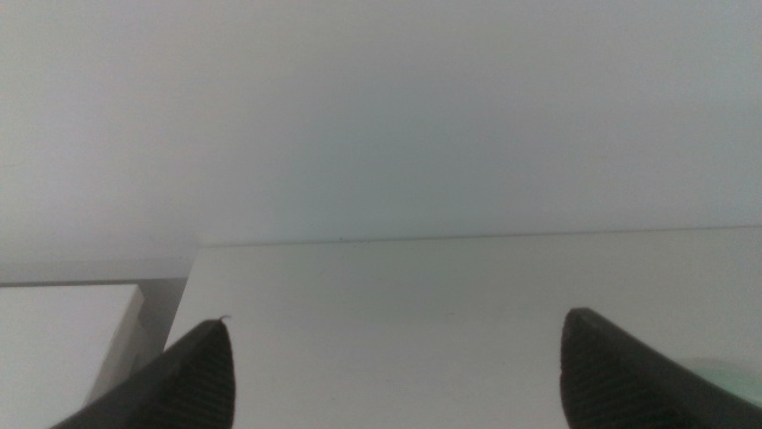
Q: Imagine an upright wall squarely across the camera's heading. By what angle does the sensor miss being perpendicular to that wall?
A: 50°.
